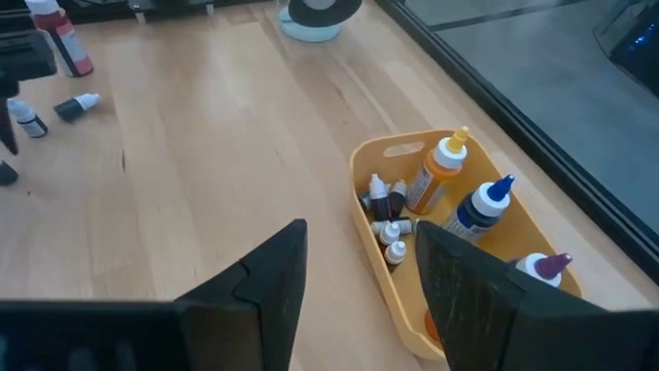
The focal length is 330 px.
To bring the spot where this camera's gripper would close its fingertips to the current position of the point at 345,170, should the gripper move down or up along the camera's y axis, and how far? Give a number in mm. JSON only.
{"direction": "up", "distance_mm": 35}

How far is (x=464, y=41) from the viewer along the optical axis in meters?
2.296

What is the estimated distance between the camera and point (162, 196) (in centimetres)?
35.2

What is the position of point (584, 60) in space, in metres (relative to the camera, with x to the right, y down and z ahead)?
(1.815, -0.877, 2.338)

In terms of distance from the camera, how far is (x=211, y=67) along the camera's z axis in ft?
1.572

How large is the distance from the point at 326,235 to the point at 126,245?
0.195 m

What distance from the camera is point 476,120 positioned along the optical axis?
0.483 m

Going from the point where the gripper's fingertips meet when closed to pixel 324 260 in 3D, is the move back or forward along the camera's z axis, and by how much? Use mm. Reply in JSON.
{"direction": "forward", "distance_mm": 225}

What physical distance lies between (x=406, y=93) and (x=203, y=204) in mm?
329

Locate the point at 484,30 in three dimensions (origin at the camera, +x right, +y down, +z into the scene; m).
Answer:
(1.141, -1.123, 2.416)

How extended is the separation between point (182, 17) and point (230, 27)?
81mm

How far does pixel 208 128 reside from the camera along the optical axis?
1.357 feet

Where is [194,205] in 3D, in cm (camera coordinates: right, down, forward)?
(-14.1, 2.2, 35.0)

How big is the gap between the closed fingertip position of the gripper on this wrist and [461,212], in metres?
0.226

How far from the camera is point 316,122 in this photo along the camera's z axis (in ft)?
1.452

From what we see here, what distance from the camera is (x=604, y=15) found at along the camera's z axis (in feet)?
8.614

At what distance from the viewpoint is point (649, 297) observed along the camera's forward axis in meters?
0.352

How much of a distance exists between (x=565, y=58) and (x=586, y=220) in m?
2.538

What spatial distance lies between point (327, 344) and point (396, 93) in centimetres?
35.9

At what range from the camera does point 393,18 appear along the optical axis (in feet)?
2.022

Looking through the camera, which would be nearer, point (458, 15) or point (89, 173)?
point (89, 173)

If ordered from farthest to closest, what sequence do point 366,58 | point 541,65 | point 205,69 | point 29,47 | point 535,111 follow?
point 541,65, point 535,111, point 366,58, point 205,69, point 29,47

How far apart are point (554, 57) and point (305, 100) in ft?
8.489

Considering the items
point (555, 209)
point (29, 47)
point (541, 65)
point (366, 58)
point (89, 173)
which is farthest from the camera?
point (541, 65)

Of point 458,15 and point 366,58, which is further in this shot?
point 458,15

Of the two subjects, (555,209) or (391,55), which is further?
(391,55)

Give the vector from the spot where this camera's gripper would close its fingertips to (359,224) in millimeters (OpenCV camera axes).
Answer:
(20, 21, 220)
